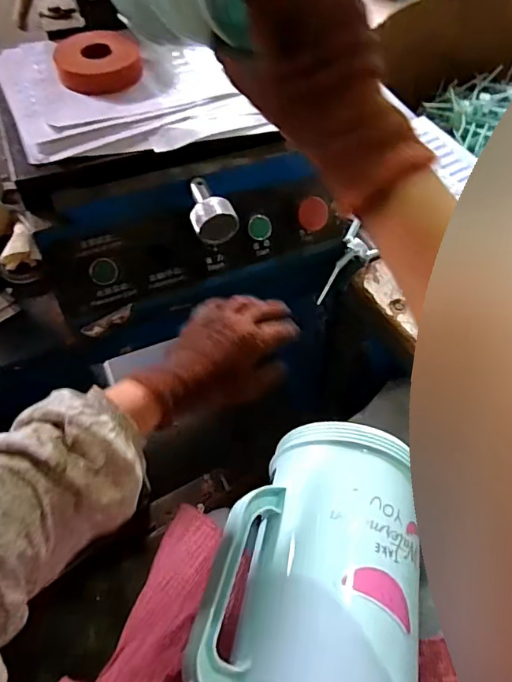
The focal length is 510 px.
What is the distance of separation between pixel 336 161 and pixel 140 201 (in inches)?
13.00

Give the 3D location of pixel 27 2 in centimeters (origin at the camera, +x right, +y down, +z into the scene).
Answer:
(-32.8, -48.5, 72.3)

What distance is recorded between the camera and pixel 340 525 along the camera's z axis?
0.431 metres

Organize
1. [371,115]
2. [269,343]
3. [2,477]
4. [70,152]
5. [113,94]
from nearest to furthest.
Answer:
1. [371,115]
2. [2,477]
3. [269,343]
4. [70,152]
5. [113,94]

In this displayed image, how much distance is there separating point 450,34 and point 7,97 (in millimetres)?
1100

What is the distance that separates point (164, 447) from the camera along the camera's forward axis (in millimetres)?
1090

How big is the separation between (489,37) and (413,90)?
204 millimetres

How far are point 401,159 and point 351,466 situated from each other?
300mm

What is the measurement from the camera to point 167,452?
109.5cm

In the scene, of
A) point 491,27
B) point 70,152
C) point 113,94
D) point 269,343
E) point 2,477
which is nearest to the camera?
point 2,477

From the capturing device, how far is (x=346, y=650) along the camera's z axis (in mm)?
380

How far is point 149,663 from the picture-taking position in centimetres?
44.9

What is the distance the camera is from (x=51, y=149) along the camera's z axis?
1.726ft

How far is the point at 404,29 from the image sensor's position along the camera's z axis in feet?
3.895

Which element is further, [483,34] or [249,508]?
[483,34]

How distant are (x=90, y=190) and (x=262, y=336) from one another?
0.257 meters

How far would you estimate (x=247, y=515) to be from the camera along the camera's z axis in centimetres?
43.4

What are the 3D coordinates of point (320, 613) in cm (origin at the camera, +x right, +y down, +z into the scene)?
(5.0, 21.0, 39.6)

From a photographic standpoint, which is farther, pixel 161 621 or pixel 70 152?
pixel 70 152

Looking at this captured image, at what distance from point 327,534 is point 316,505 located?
2.6 centimetres

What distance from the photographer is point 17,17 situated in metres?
0.692

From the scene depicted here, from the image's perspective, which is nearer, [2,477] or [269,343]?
[2,477]

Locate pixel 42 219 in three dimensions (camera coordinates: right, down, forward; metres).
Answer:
(-0.219, -0.125, 0.523)
